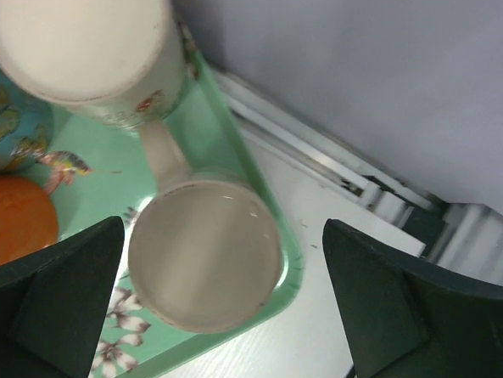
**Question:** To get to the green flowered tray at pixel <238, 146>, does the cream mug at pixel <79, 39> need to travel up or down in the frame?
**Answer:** down

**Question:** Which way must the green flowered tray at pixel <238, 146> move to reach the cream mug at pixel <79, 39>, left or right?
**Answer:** left

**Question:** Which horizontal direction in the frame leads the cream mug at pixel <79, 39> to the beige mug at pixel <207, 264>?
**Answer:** right

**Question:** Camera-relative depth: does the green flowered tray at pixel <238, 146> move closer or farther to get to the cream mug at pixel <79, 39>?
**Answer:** closer

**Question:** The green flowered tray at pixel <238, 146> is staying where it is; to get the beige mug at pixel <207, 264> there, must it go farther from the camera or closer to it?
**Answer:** farther

